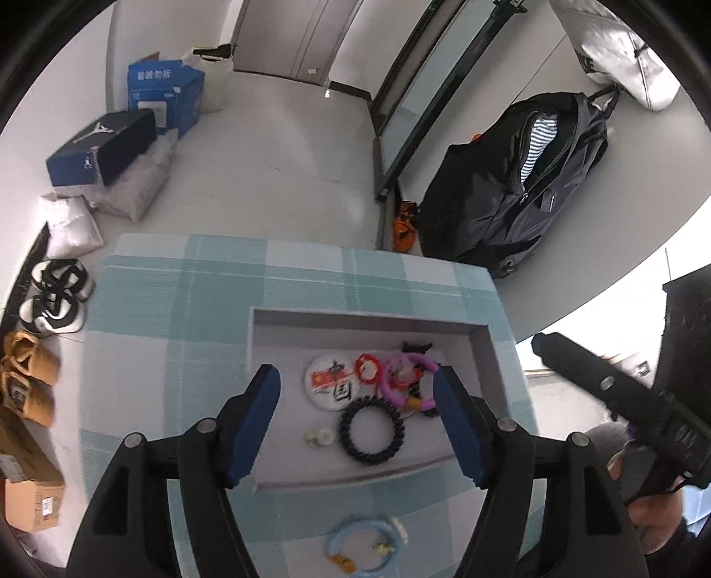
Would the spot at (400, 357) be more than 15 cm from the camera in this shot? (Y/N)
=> Y
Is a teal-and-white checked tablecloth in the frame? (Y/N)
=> Y
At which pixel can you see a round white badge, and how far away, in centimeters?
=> (331, 380), 19.4 cm
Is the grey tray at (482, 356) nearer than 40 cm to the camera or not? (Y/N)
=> Y
